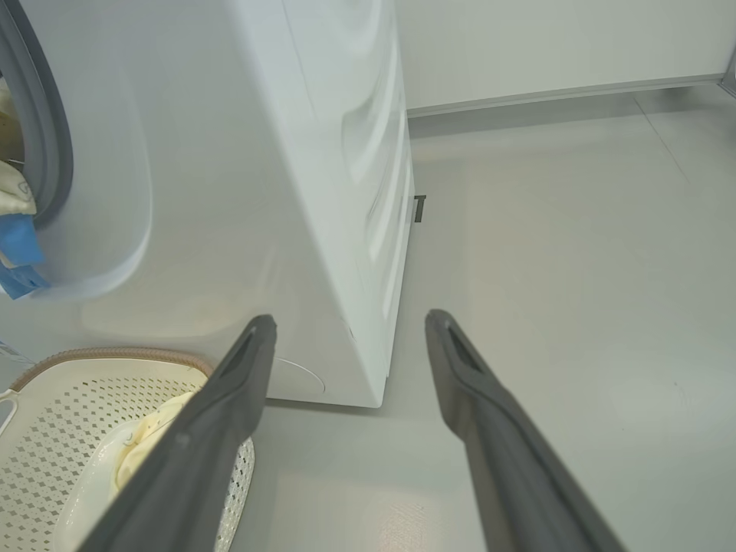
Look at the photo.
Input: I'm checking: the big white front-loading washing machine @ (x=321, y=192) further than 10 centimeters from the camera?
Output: Yes.
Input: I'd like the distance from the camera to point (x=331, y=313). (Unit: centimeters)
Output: 29.0 centimeters.
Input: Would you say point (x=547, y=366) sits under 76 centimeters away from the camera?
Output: Yes.
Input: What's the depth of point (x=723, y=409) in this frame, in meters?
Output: 0.378 meters.
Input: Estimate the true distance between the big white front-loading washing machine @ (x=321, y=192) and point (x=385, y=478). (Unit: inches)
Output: 12.1 inches.
